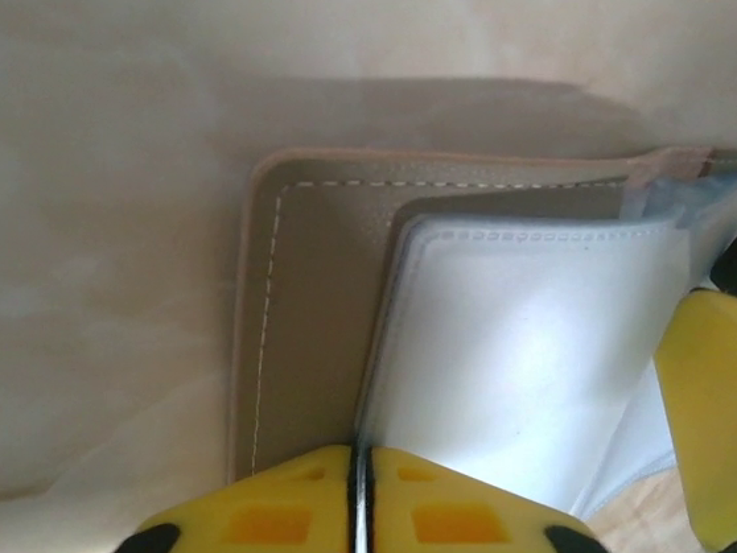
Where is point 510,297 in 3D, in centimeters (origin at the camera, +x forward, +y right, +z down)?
(8.7, 2.4, 0.4)

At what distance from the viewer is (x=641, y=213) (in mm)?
96

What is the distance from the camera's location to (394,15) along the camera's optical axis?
2.51 inches

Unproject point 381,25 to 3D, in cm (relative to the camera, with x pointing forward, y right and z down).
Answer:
(6.4, 0.2, -3.1)

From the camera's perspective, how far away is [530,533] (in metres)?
0.061

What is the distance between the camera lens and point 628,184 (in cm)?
9.3

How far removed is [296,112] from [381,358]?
0.125 feet

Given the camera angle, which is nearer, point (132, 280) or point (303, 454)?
point (132, 280)

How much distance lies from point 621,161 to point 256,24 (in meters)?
0.069

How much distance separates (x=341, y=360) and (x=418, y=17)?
4.9 centimetres

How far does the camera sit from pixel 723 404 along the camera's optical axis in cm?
8.4

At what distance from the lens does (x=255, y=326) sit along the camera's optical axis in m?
0.072

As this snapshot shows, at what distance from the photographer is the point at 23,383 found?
0.062 m

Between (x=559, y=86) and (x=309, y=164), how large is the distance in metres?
0.044

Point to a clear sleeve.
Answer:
(526,343)

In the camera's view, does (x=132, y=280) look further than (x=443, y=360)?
No

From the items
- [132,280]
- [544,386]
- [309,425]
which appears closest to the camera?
[132,280]

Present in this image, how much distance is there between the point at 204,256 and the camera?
0.215 ft
